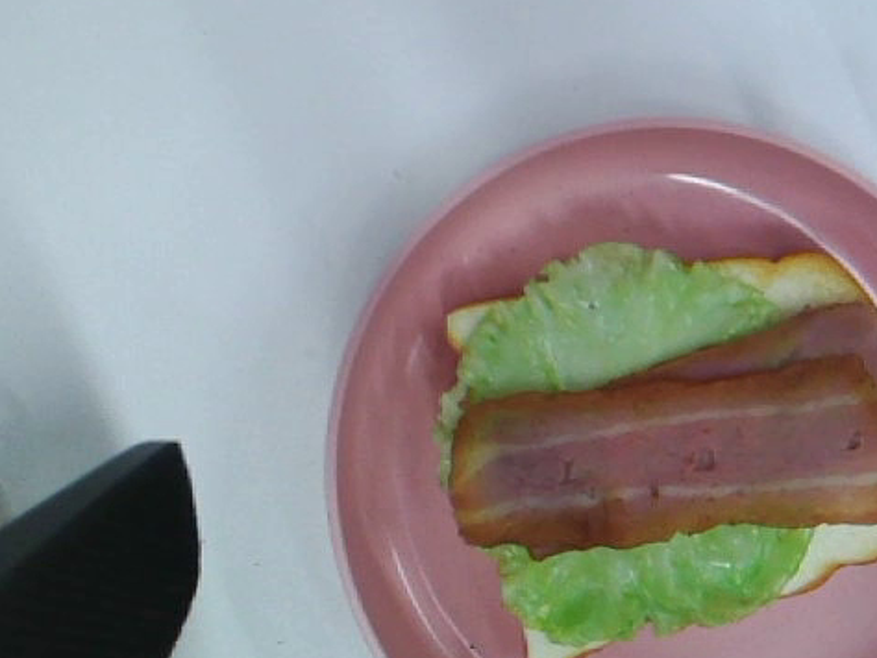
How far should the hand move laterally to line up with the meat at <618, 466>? 0.8 inches right, roughly.
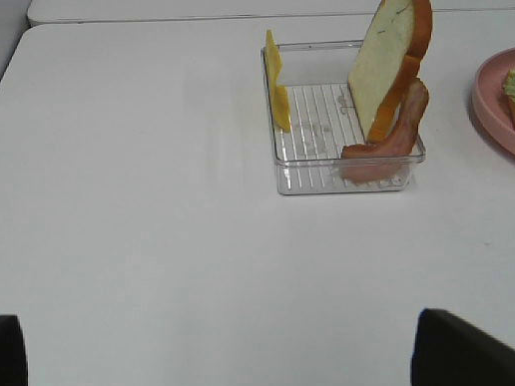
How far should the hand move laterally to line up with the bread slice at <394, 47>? 6.7 inches right, roughly.
